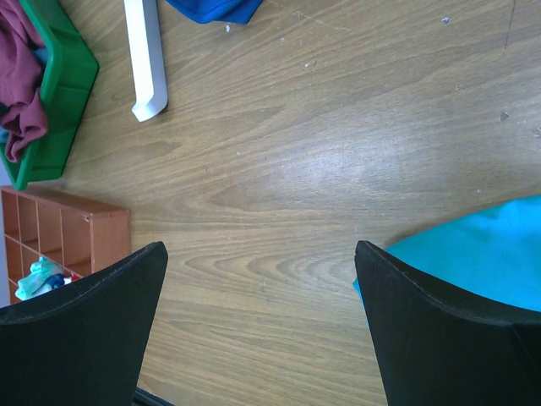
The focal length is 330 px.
* **distance camera to pixel (329,324):** 269 mm
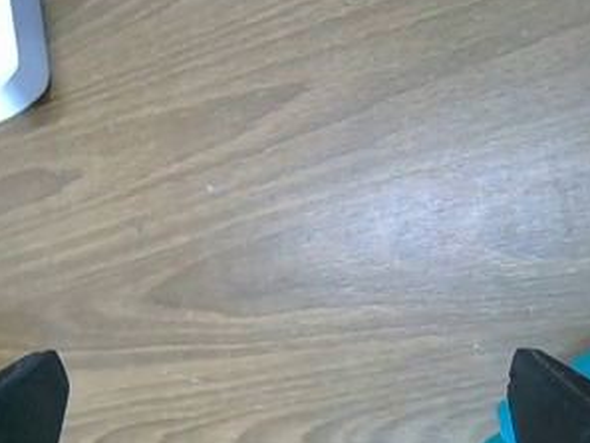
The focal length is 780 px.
* **distance camera to pixel (346,350):** 291 mm
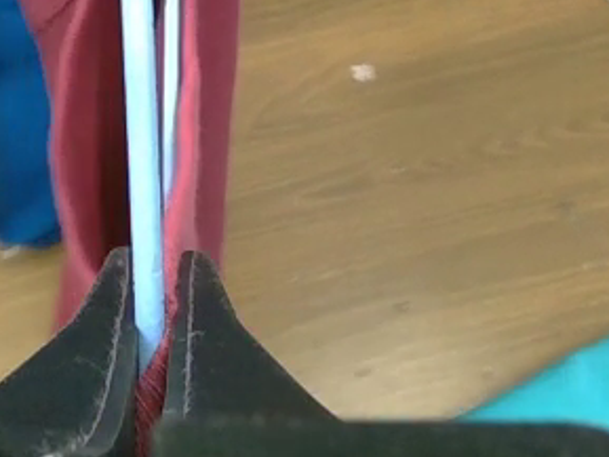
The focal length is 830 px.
* **distance camera to pixel (357,363):** 510 mm
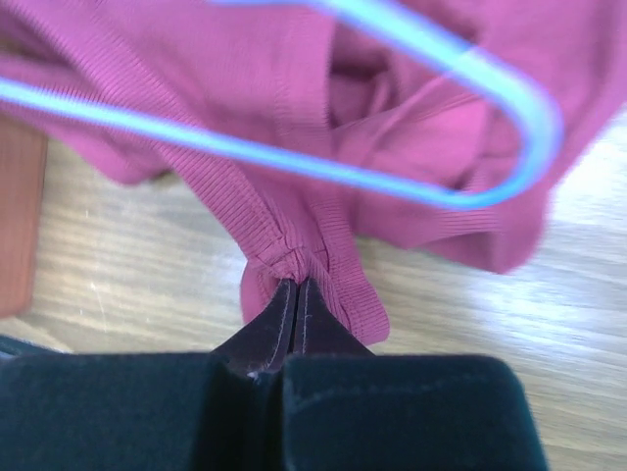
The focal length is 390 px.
* **distance camera to pixel (425,69):** 161 mm
